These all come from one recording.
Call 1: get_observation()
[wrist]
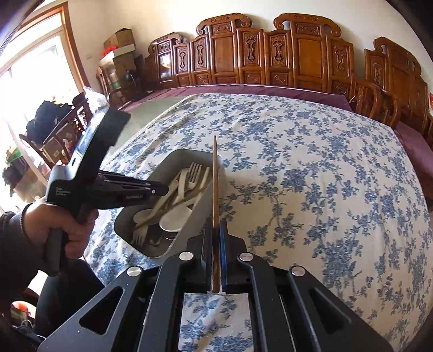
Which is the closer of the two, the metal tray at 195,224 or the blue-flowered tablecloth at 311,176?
the metal tray
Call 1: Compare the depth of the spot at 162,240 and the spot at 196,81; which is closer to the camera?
the spot at 162,240
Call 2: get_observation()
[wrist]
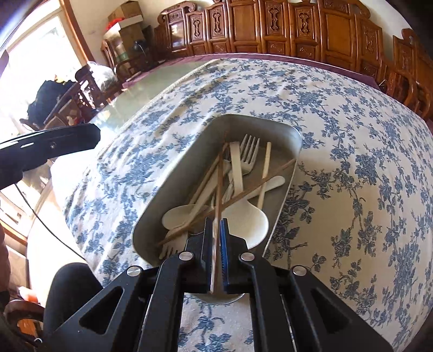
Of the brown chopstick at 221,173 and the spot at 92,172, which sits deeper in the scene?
the spot at 92,172
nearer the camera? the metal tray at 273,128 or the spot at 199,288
the spot at 199,288
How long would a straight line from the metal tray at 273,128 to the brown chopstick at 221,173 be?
3.6 inches
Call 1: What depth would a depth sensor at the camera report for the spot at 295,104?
20.8 inches
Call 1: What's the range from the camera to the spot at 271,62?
38.4 inches
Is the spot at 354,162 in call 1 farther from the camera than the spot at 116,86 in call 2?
no
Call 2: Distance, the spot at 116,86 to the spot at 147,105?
55.7 inches
